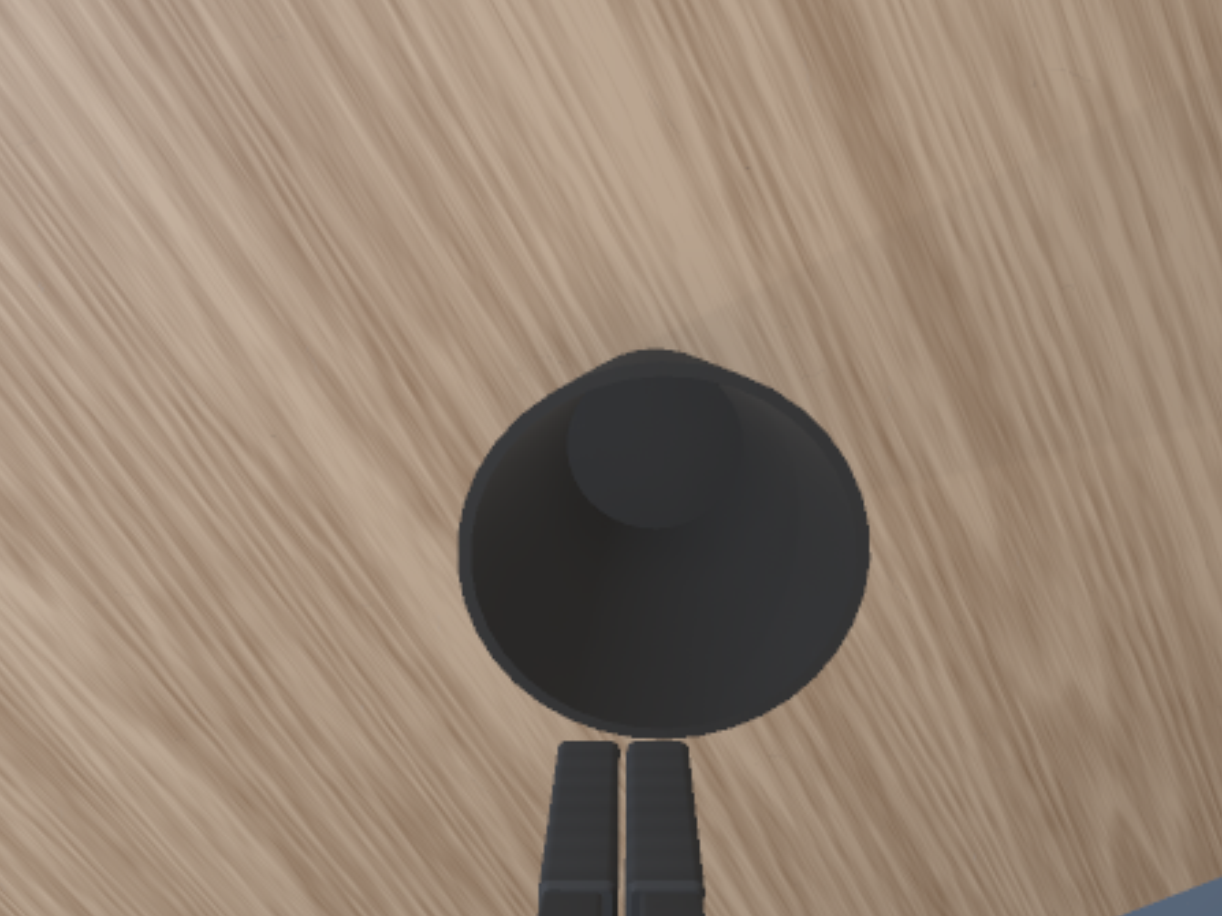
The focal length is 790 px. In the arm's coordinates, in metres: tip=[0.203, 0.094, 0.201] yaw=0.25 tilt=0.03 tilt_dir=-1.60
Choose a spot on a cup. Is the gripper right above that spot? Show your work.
Cup: pixel (662, 548)
Going straight down, the gripper lands at: (631, 431)
Error right in the image ≈ 0.011 m
Error up in the image ≈ -0.035 m
Image right, in the arm's axes = (cos(yaw), sin(yaw)) = (cos(0.25), sin(0.25)) = (0.969, 0.247)
Image up, in the arm's axes = (-sin(yaw), cos(yaw)) = (-0.247, 0.969)
Move = error right × image right + error up × image up = 0.011 × (0.969, 0.247) + (-0.035) × (-0.247, 0.969) = (0.019, -0.031) m
New position = tip + move = (0.203, 0.094) + (0.019, -0.031) = (0.222, 0.063) m
Length of the move = √(0.019² + (-0.031)²) = 0.036 m
Lined up (within 0.02 m)? 0.036 ≥ 0.02, so no
